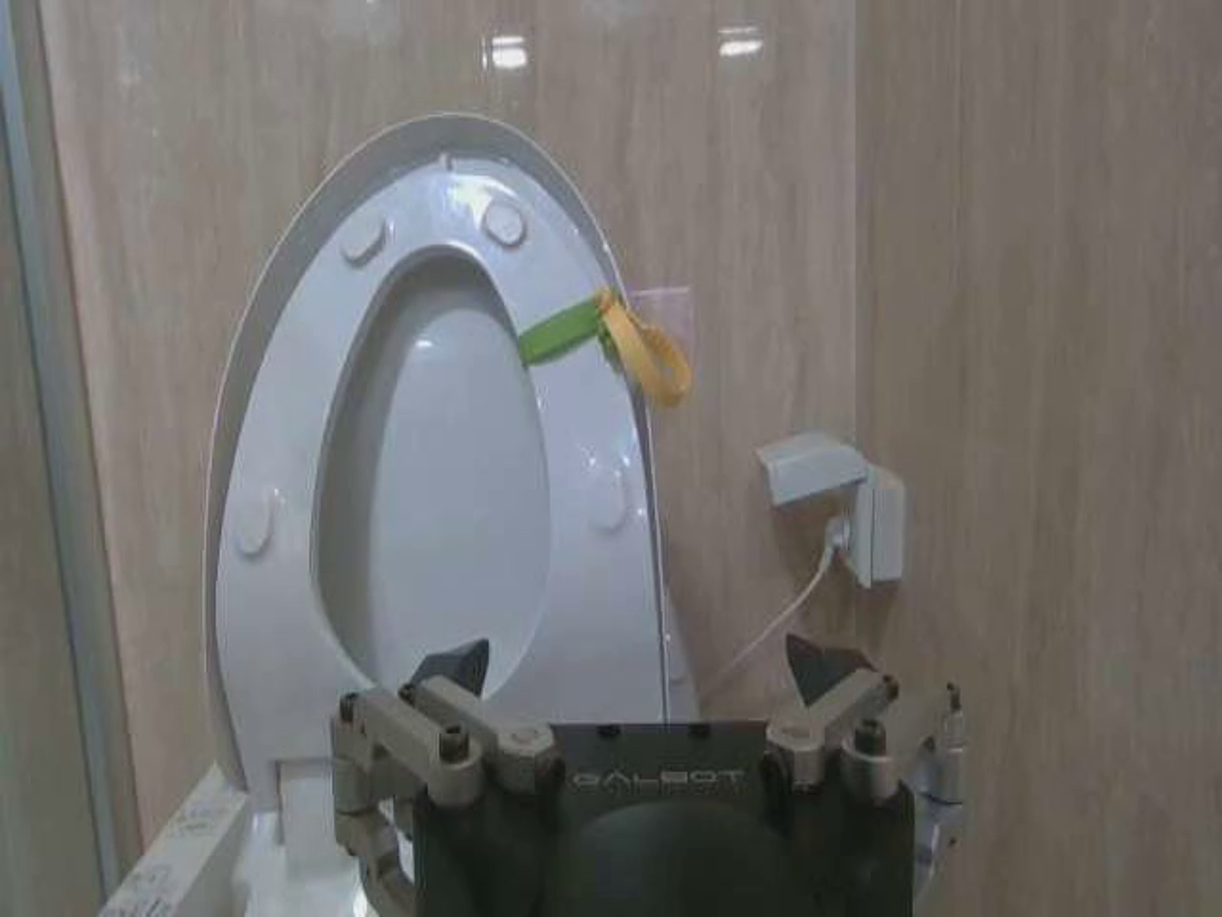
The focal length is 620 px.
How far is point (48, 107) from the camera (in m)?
0.808
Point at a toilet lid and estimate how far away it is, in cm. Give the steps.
Pixel: (422, 495)
Edge pixels: (209, 474), (646, 435)
Apparent size = √((646 - 209)² + (474 - 435)²) = 439 px
Physical size ≈ 36.6 cm
Depth = focal length · physical size / apparent size = 620 · 36.6 / 439 = 51.7 cm
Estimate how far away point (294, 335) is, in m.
0.538
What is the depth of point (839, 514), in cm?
80.1
